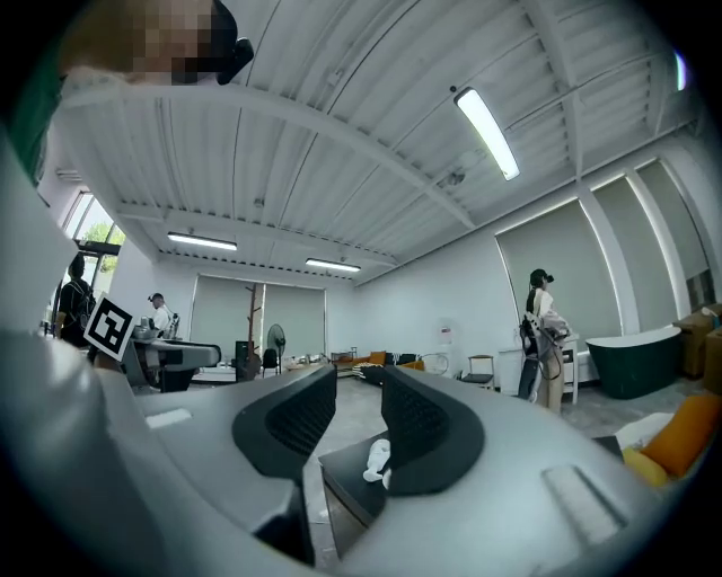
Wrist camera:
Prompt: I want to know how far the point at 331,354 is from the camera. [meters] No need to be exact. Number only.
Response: 4.50

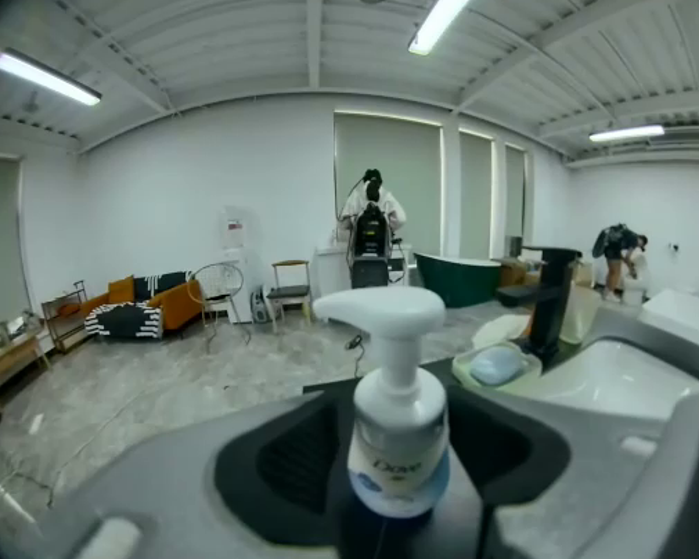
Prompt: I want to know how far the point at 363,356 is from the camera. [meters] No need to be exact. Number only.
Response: 1.62

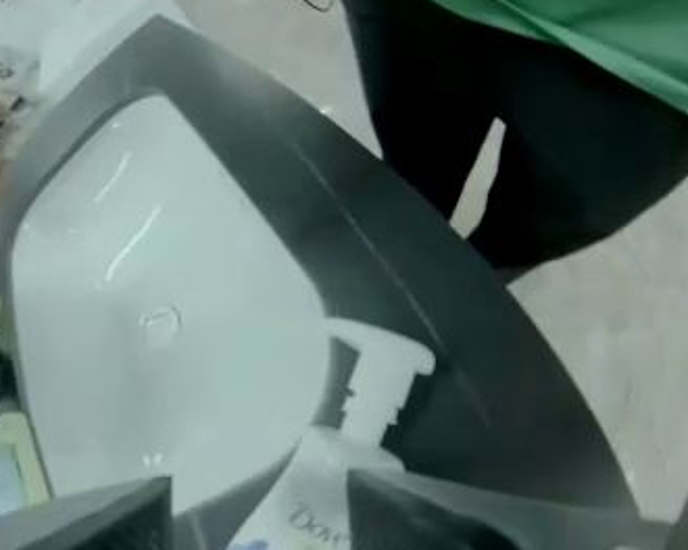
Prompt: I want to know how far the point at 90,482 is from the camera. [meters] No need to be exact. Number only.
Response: 0.17

